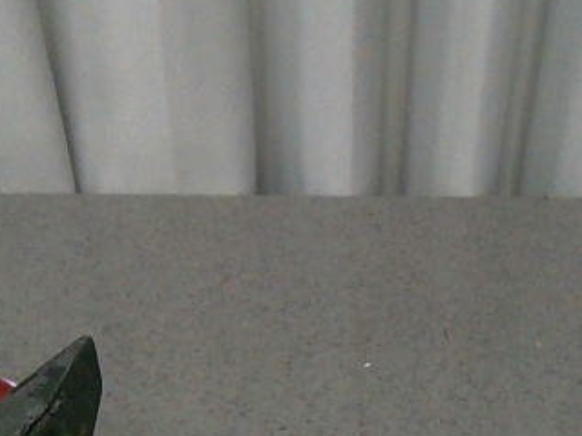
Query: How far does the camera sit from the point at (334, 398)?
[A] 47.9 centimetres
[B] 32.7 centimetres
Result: A
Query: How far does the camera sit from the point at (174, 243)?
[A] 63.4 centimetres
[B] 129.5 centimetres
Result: A
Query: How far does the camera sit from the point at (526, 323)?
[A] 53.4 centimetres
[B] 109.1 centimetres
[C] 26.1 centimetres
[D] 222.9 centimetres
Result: A
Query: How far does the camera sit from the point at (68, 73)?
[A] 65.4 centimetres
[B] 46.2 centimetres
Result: A
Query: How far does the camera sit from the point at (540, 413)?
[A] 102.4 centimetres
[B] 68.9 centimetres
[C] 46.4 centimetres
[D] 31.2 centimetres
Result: C
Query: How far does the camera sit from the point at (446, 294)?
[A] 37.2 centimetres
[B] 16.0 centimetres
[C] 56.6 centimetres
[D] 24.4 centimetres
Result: C
